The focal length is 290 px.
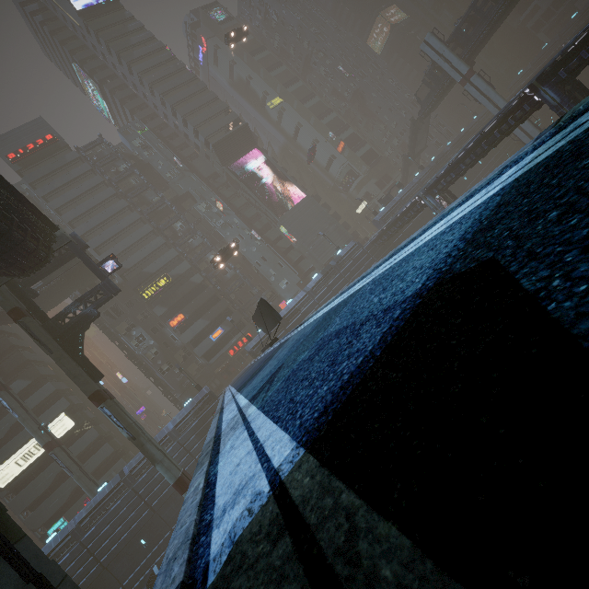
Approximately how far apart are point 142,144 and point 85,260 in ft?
137

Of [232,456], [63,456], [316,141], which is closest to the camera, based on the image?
[232,456]

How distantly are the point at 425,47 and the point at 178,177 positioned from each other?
4600cm

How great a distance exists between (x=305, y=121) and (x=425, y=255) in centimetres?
8549

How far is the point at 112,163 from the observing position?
178 feet

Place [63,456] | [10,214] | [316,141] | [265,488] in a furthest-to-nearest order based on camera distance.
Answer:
1. [316,141]
2. [63,456]
3. [10,214]
4. [265,488]

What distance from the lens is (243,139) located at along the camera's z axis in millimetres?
58188

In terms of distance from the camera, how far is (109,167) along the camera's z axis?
53.8m

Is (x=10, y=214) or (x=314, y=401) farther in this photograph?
(x=10, y=214)

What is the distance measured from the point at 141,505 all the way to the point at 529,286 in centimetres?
4096

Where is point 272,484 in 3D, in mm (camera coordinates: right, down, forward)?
(-114, 1000, 1550)

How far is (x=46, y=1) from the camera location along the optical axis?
6097 cm

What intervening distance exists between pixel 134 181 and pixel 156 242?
14.9m

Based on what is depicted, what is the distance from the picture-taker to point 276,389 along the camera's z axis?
154 inches

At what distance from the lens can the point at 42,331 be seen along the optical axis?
75.0 feet

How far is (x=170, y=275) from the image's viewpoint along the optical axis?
4781cm

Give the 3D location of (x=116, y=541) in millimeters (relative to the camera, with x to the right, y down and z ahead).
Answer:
(-17989, 24962, 29750)

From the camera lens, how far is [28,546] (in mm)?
8852

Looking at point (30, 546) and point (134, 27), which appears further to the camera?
point (134, 27)

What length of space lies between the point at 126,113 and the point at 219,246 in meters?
36.7

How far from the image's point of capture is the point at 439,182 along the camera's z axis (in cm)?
3241

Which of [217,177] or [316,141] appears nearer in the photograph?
[217,177]

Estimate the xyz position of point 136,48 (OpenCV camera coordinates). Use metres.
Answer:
(-30.65, -47.81, 57.19)
